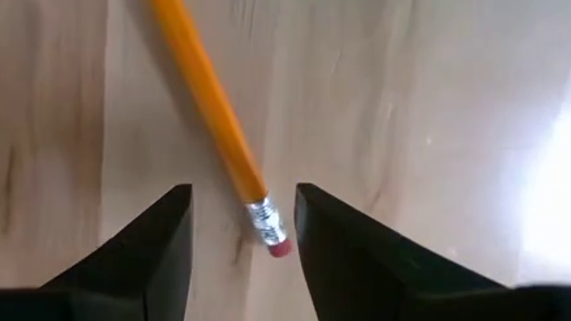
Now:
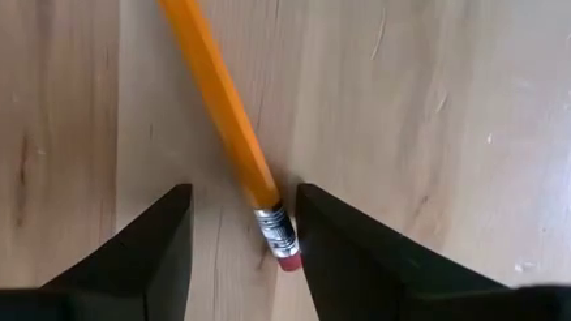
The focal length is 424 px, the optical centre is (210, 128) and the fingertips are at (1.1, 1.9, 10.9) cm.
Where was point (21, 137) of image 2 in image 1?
[8, 149]
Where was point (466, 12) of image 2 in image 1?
[408, 33]
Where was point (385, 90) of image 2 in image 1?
[343, 98]
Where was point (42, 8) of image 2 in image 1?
[30, 23]
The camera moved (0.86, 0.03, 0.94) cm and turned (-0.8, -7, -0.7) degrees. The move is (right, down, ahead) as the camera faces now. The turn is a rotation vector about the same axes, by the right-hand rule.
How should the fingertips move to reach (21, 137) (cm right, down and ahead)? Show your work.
Match in image 1: (8, 149)
Lens distortion: small
Without the rotation = (8, 149) rotated by (0.8, 7, 0.7) degrees = (68, 140)
Parallax in x = 68 - 21 = 47 px
Pixels from centre = 68 - 210 = -142 px
Depth = (focal length × move right - pixels from centre × move ahead) / parallax = (424 × 0.86 - (-142) × 0.94) / 47 = (364.64 - (-133.48)) / 47 = 498.12 / 47 = 10.6 cm
Right of the camera = (x - centre x) × depth / focal length = (21 - 210) × 10.6 / 424 = -4.7 cm
Down from the camera = (y - centre y) × depth / focal length = (137 - 128) × 10.6 / 424 = 0.2 cm
From the fingertips = (right, down, depth) - fingertips = (-4.7, 0.2, 10.6) - (1.1, 1.9, 10.9) = (-5.8, -1.7, -0.3) cm
Is that point where the fingertips would close? no
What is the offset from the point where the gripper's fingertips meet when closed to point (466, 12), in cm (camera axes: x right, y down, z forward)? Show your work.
Match in image 1: (408, 33)
Lens distortion: small, but the point shifts too little to triangulate reliably
Depth ≈ 10.2 cm
Right of the camera = (x - centre x) × depth / focal length = (466 - 210) × 10.2 / 424 = 6.2 cm
Down from the camera = (y - centre y) × depth / focal length = (12 - 128) × 10.2 / 424 = -2.8 cm
From the fingertips = (right, down, depth) - fingertips = (6.2, -2.8, 10.2) - (1.1, 1.9, 10.9) = (5.1, -4.7, -0.7) cm
Is that point where the fingertips would close? no
